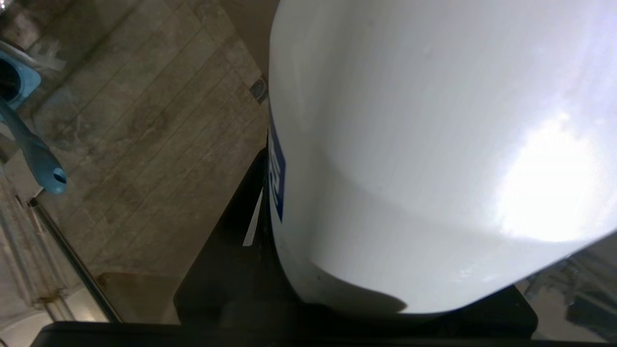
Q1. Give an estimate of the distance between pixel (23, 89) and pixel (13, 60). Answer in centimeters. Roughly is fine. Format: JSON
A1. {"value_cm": 5}

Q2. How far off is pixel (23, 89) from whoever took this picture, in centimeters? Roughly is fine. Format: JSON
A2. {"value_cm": 55}

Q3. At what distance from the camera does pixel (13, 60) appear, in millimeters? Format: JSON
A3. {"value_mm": 540}

